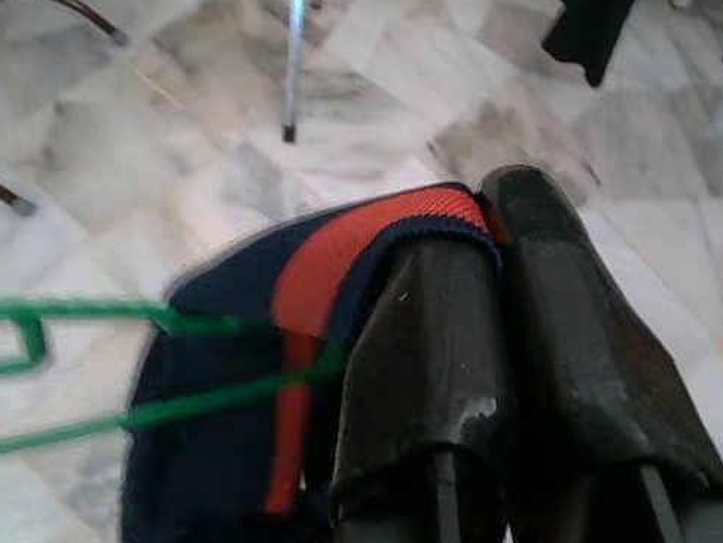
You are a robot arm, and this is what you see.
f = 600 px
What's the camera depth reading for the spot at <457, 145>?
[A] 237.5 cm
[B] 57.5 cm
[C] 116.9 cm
[C] 116.9 cm
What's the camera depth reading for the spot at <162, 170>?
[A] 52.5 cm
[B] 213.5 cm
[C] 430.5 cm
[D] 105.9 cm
[D] 105.9 cm
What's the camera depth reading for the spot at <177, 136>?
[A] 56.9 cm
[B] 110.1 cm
[B] 110.1 cm
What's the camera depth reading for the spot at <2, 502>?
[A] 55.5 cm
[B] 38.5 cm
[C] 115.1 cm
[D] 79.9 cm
[D] 79.9 cm
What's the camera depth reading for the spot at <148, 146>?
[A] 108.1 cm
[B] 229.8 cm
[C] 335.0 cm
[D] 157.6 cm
[A] 108.1 cm
